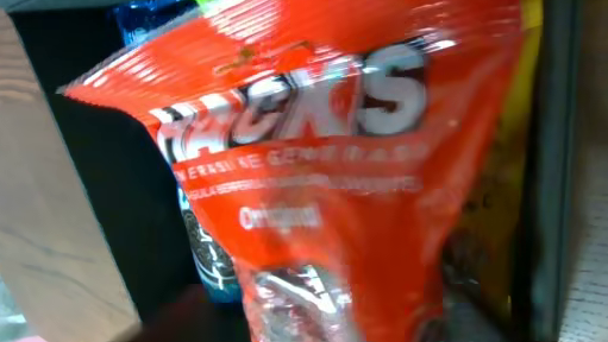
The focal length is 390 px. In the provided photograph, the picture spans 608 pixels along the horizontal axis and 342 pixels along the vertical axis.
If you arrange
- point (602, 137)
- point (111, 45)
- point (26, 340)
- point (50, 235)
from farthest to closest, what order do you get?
point (26, 340)
point (50, 235)
point (111, 45)
point (602, 137)

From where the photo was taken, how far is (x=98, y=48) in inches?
7.30

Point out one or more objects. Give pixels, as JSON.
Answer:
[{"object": "yellow bag", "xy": [522, 139]}, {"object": "red bag", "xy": [340, 139]}]

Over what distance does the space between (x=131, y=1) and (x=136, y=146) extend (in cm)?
7.1

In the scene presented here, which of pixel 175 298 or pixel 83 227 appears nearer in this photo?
pixel 175 298

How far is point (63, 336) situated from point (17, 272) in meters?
0.132

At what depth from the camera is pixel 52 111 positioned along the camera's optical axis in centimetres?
17.4

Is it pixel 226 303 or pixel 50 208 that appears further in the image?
pixel 50 208

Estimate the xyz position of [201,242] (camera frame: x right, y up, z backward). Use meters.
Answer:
(-0.057, -0.040, -0.219)

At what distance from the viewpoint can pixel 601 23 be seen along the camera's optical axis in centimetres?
11.6

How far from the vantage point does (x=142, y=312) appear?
21.5 cm

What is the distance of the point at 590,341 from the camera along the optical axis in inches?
6.20

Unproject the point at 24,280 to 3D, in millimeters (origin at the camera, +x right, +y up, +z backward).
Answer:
(-458, -181, -653)

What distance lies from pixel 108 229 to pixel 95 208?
1.3cm

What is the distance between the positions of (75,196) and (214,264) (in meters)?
0.254

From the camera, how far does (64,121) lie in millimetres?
178

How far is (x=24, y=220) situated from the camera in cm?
52.1

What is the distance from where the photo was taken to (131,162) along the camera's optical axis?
20.4 cm
